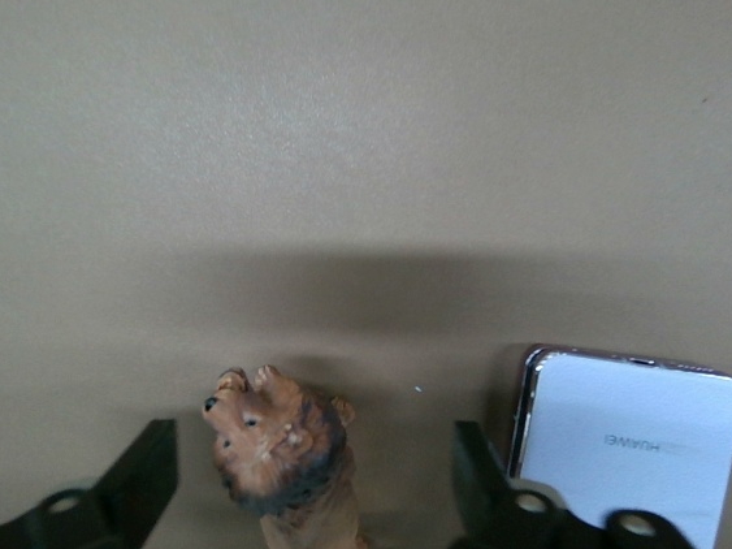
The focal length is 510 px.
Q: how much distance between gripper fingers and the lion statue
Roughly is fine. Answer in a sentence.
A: The lion statue sits 4cm from the gripper's fingertips.
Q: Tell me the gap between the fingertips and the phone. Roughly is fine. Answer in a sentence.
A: From the end effector fingertips to the phone it is 12cm.
